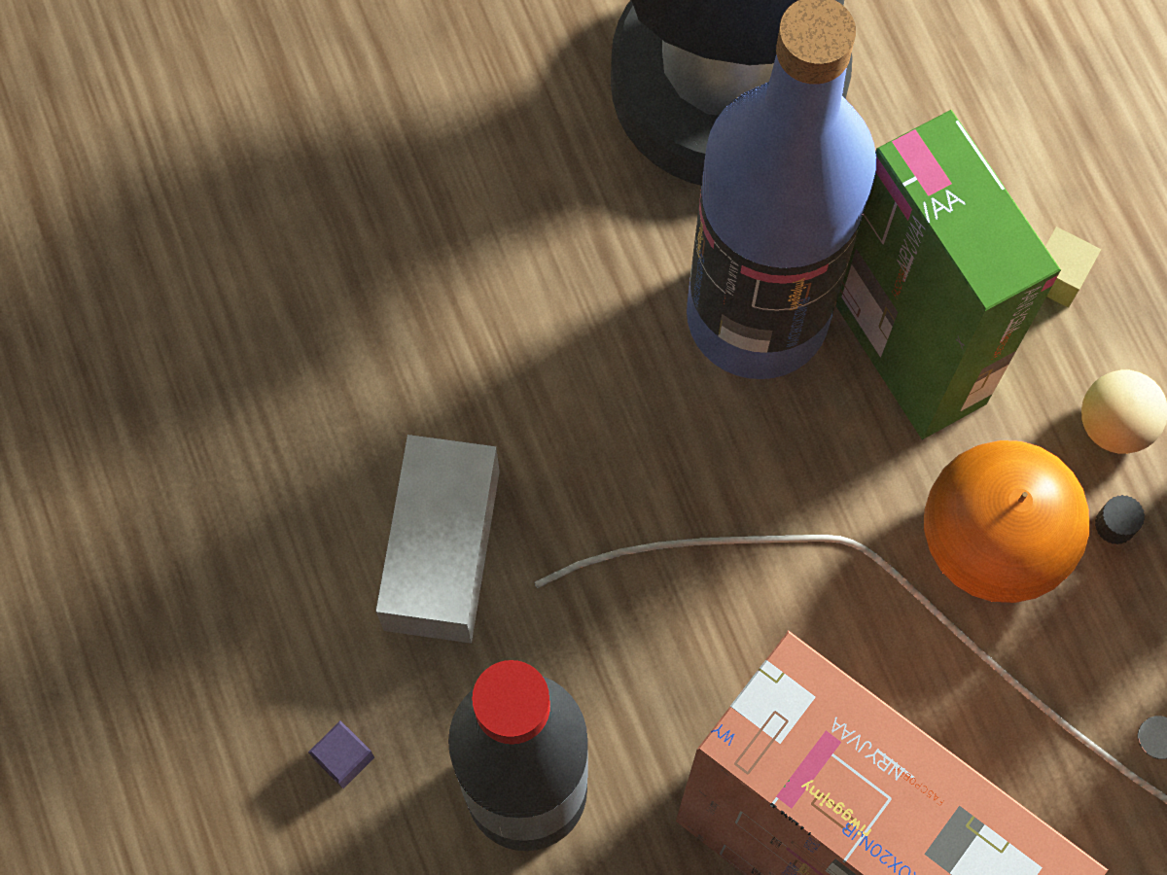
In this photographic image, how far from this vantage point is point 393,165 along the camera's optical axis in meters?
1.142

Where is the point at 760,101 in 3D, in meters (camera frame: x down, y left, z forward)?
(-0.143, -0.075, 0.895)

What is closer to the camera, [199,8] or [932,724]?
[932,724]

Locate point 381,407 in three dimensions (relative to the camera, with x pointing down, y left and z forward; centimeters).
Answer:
(-1.5, 10.5, 109.8)

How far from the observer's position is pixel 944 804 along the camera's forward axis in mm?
828

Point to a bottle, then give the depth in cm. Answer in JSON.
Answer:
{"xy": [781, 203], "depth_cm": 91.3}

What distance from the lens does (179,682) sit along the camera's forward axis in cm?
105.3

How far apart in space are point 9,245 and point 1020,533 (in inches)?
21.71

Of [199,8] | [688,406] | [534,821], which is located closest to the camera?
[534,821]

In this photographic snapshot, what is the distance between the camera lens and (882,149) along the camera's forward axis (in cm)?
94.4

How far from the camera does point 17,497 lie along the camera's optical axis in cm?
108.3

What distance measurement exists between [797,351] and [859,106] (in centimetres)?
16.3

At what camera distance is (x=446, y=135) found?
1.148 meters

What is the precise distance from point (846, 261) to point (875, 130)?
0.174 meters

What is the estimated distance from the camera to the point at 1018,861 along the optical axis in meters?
0.821

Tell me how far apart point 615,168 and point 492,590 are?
0.244m

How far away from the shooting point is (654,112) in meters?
1.113

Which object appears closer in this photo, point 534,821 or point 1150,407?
point 534,821
